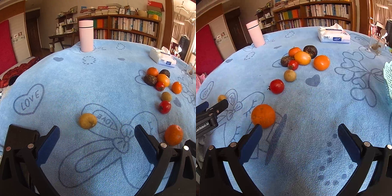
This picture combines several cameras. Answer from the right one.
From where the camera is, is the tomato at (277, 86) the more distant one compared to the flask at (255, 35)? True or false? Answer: False
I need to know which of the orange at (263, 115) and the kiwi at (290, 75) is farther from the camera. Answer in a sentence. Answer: Of the orange at (263, 115) and the kiwi at (290, 75), the more remote from the camera is the kiwi.
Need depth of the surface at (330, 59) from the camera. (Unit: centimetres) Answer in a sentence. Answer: Along the camera's viewing axis, the surface at (330, 59) is 22.7 cm out.
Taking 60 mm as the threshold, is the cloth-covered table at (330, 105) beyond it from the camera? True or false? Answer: True
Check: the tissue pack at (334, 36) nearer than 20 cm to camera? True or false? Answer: False
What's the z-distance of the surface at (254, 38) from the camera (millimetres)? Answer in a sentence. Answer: From the viewpoint of this photo, the surface at (254, 38) is 382 mm away.
